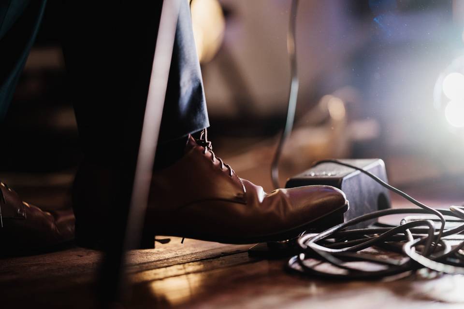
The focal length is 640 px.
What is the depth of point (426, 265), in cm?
59.4
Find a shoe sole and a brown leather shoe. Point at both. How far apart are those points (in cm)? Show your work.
Shoe sole: pixel (271, 237), depth: about 69.0 cm
Brown leather shoe: pixel (230, 202), depth: about 68.2 cm
Gap across the image: about 5.8 cm
Depth gap = 69.0 - 68.2 = 0.8 cm
Straight-line distance = sqrt(gap across the image^2 + depth gap^2) = sqrt(5.8^2 + 0.8^2) = 5.9 cm
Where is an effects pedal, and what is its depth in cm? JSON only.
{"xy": [348, 184], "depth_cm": 80.3}
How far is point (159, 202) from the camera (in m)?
0.665
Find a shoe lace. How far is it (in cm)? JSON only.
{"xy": [210, 148], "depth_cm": 72.3}
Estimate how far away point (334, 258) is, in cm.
66.0
